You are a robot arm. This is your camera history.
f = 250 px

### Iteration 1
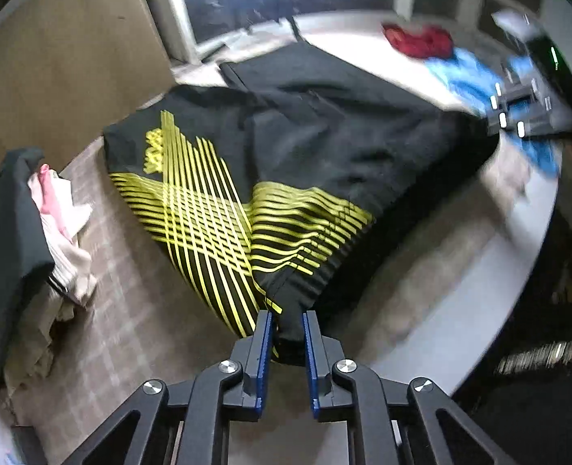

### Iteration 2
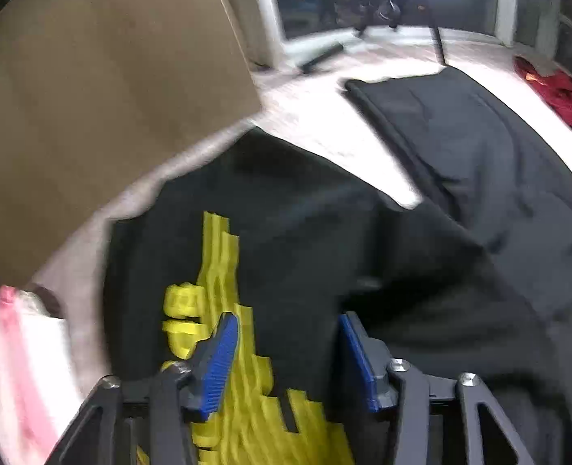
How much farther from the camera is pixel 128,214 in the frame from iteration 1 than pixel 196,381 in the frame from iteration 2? 6.9 inches
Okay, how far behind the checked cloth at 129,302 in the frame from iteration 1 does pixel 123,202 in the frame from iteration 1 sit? 2.3 inches
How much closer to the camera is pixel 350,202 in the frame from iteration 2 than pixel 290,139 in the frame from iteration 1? 3.2 inches
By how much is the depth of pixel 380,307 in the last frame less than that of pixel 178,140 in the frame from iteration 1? 5.8 inches
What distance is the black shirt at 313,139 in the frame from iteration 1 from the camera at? 9.7 inches
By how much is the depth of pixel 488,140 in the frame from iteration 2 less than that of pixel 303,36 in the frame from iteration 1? 11.1 inches
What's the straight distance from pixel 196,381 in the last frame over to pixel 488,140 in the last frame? 12.5 inches
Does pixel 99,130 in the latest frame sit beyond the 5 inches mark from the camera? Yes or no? yes
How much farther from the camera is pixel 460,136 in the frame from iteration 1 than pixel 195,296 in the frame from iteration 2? 1.8 inches
